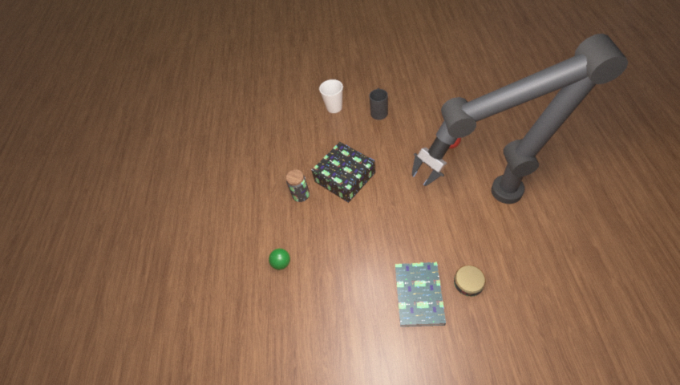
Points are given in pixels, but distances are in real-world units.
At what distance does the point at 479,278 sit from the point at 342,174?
21.11 inches

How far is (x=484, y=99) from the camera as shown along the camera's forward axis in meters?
1.018

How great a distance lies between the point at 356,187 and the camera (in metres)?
1.345

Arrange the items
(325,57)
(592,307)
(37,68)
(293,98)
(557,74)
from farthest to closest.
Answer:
(37,68) > (325,57) > (293,98) > (592,307) > (557,74)

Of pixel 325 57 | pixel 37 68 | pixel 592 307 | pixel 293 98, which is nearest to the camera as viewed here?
pixel 592 307

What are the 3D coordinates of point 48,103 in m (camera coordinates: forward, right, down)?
(1.852, -1.354, -0.412)

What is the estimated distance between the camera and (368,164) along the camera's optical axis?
1.350 metres

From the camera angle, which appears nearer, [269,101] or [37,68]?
[269,101]

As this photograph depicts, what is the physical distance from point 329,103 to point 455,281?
82.3 cm

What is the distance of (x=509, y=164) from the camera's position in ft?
3.805

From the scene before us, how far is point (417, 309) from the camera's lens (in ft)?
3.646

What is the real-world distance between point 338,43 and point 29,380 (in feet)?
5.503

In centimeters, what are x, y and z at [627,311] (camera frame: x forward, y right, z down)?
(106.6, 76.9, 31.8)

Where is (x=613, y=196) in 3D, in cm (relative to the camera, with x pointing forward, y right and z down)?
(126.1, 86.6, 1.1)

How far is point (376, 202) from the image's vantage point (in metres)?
1.347

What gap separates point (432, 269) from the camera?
1171mm

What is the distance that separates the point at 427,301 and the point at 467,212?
339 mm

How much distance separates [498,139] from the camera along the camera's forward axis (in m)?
1.437

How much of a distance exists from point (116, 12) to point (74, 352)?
1.893 metres

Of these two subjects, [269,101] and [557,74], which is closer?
[557,74]

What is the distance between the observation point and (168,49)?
198.7cm

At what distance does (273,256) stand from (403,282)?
397 millimetres

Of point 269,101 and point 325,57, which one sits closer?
point 269,101
